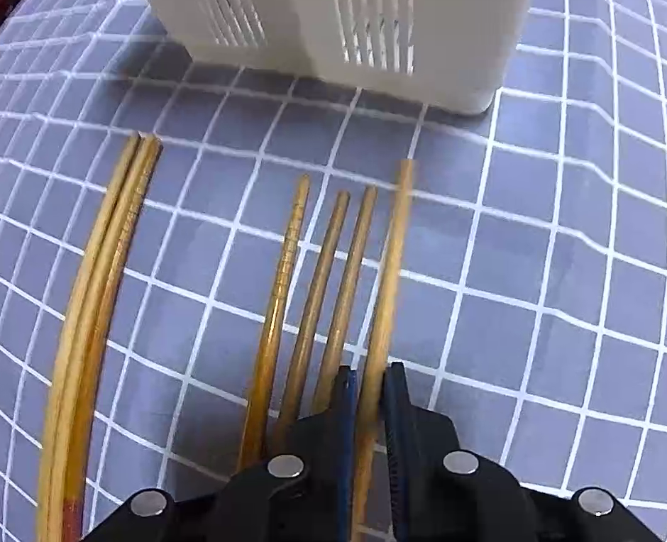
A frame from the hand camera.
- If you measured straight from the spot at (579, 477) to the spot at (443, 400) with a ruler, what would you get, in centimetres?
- about 5.4 centimetres
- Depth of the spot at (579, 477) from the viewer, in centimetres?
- about 11.3 centimetres
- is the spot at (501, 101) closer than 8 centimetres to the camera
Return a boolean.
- false
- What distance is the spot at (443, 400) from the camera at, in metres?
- about 0.126 metres
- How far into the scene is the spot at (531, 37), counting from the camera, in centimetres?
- about 15.5 centimetres
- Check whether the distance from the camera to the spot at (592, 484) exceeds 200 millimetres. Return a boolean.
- false
